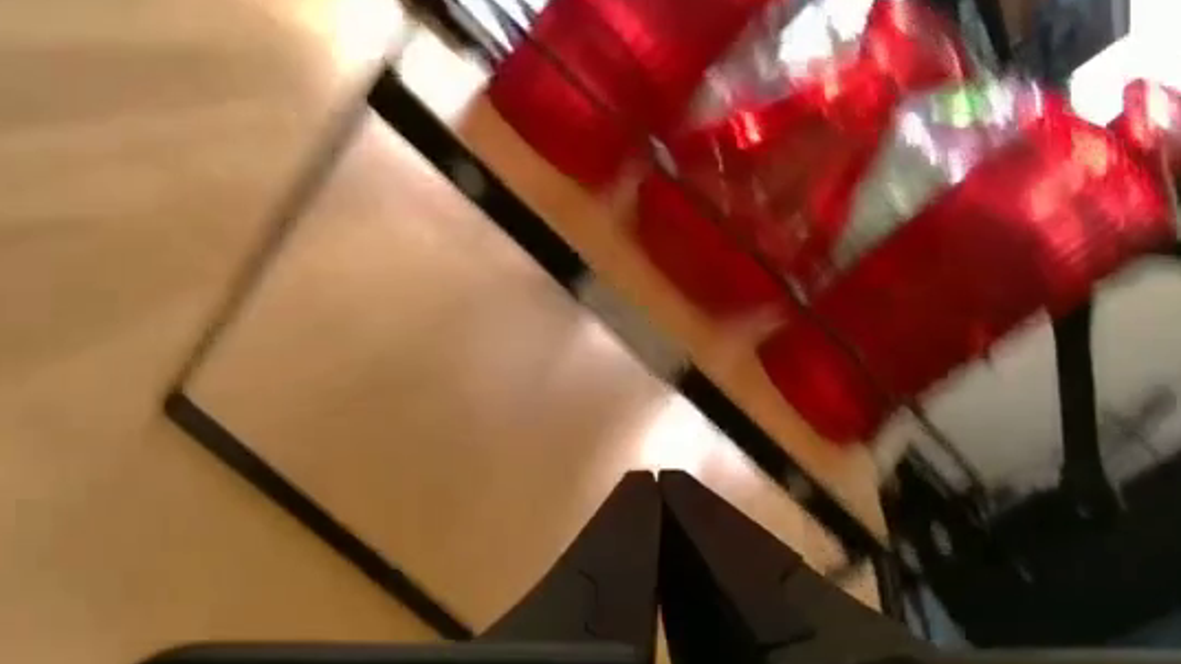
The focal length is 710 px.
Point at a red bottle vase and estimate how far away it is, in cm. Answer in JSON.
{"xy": [1058, 209], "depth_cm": 20.0}
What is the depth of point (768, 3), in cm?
20.3
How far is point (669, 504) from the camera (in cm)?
9.1
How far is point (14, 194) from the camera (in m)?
0.27
